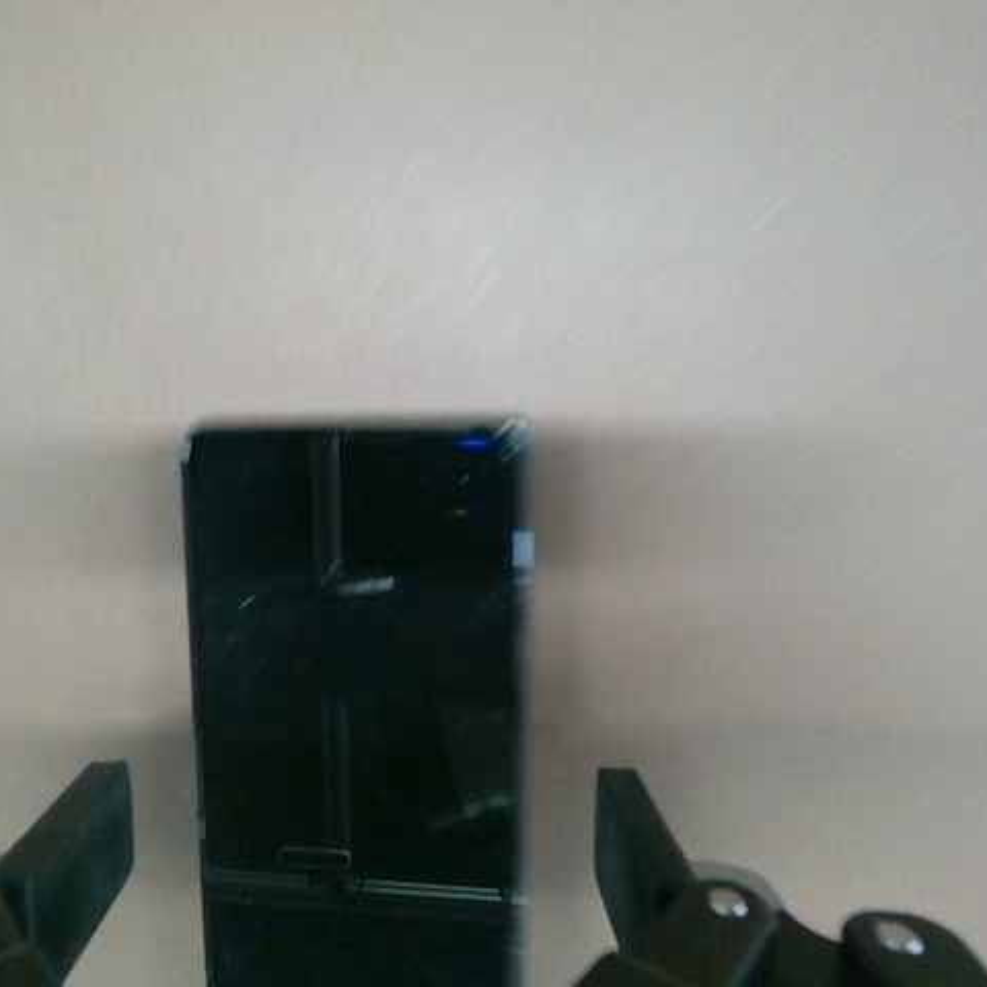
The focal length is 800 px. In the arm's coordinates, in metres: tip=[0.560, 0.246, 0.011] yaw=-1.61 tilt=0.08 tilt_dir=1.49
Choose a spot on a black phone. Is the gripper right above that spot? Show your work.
Black phone: at (352, 617)
Where the gripper would land: (373, 780)
Error right in the picture ≈ -0.003 m
Error up in the picture ≈ 0.035 m
Picture right, in the arm's axes = (cos(yaw), sin(yaw)) = (cos(-1.61), sin(-1.61)) = (-0.039, -0.999)
Picture up, in the arm's axes = (-sin(yaw), cos(yaw)) = (0.999, -0.039)
Move = error right × picture right + error up × picture up = -0.003 × (-0.039, -0.999) + 0.035 × (0.999, -0.039) = (0.035, 0.002) m
Goal = tip + move = (0.560, 0.246) + (0.035, 0.002) = (0.595, 0.248) m
Length of the move = √(0.035² + 0.002²) = 0.035 m
Lined up (within 0.02 m)? 0.035 ≥ 0.02, so no
